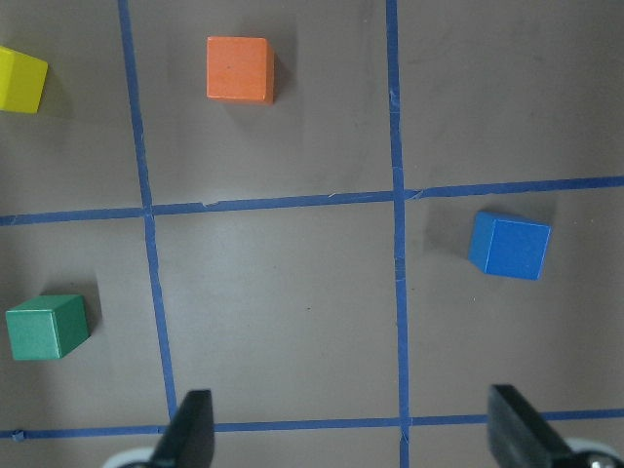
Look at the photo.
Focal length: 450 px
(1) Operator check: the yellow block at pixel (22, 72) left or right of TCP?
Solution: Left.
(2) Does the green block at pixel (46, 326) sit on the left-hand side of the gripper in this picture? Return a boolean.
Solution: True
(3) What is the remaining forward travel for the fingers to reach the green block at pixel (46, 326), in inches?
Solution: 10.0 inches.
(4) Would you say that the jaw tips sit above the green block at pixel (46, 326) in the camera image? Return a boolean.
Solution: False.
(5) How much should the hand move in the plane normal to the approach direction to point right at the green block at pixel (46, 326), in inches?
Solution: Left 10.3 inches, then down 2.2 inches.
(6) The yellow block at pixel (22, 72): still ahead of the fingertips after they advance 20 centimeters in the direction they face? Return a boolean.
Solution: True
